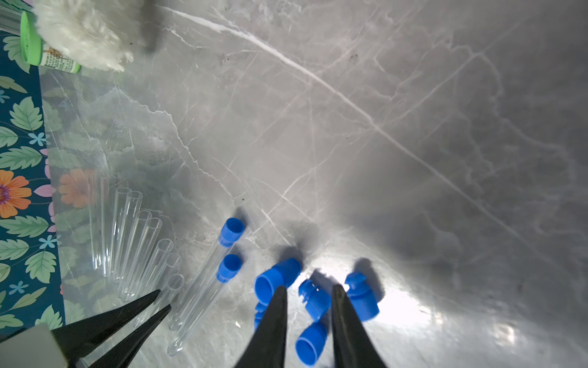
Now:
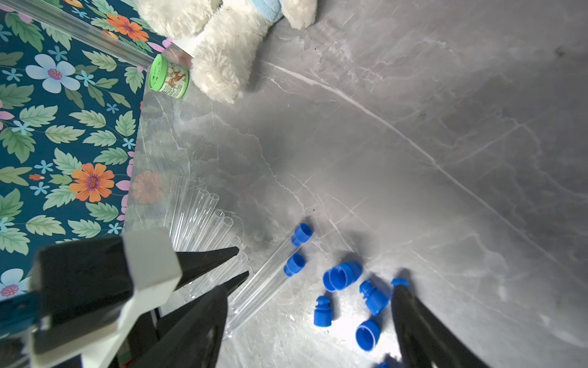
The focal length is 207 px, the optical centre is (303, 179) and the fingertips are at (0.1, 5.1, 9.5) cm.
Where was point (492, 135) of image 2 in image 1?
[440, 74]
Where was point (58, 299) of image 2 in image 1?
out of view
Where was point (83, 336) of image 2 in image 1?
out of view
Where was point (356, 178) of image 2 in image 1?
[284, 153]
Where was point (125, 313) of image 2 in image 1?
out of view
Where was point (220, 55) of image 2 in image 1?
out of view
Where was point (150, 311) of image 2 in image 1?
out of view
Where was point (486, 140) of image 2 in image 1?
[434, 82]
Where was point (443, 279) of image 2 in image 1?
[390, 269]
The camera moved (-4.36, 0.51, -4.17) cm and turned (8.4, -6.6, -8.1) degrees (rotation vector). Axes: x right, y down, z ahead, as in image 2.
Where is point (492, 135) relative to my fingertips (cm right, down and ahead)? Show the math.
Match in image 1: (440, 74)
Lens distortion: small
With the camera's turn undone = (440, 74) rotated by (-8.4, 6.6, 8.1) degrees = (480, 124)
Disparity in x = 480 - 492 = -12 px
Pixels from centre = 480 - 303 = 177 px
Depth = (focal length × move right - pixels from centre × move ahead) / disparity = (207 × (-4.36) - 177 × (-4.17)) / (-12) = (-902.52 - (-738.09)) / (-12) = -164.43 / (-12) = 13.7 cm
Right of the camera ≈ 12.5 cm
Down from the camera ≈ -2.7 cm
From the fingertips = (right, down, depth) - fingertips = (12.5, -2.7, 13.7) - (0.1, 5.1, 9.5) = (12.4, -7.8, 4.2) cm
Between the fingers? no
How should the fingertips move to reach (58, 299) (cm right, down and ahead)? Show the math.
Match in image 1: out of view, so can't triangulate
Depth ≈ 7.6 cm
Right of the camera ≈ -9.0 cm
Down from the camera ≈ 4.1 cm
From the fingertips = (right, down, depth) - fingertips = (-9.0, 4.1, 7.6) - (0.1, 5.1, 9.5) = (-9.1, -1.0, -1.9) cm
Between the fingers? no
